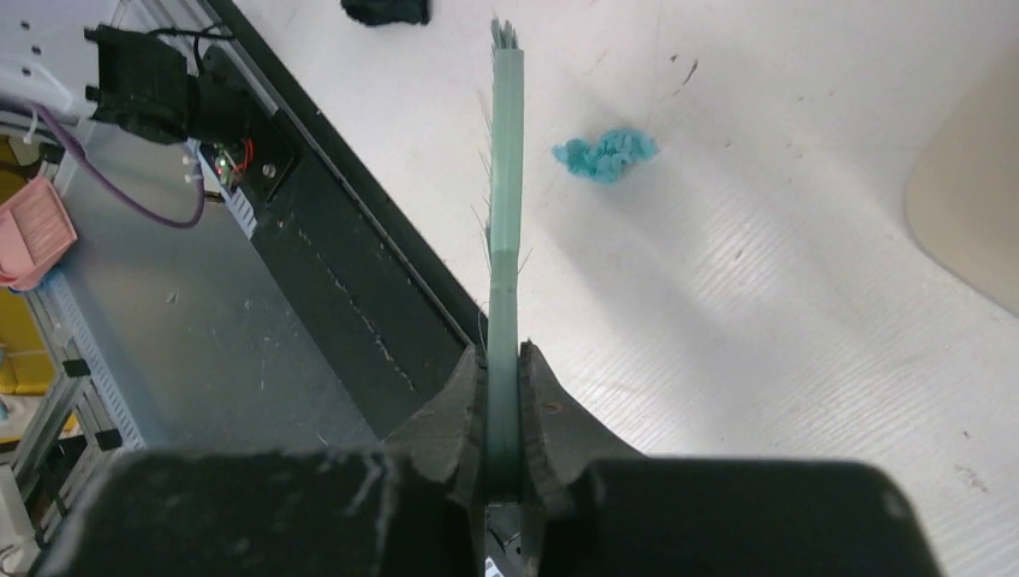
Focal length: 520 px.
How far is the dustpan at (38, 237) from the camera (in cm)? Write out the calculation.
True size ≈ 16.1 cm
Edges: (38, 177), (38, 284)
Size in the image = 284 − 177 = 107 px
Depth = focal length × true size ÷ size in the image = 520 × 16.1 ÷ 107 = 78.2 cm
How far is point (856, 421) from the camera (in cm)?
30.8
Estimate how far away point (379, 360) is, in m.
0.479
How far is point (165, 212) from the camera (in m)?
0.636
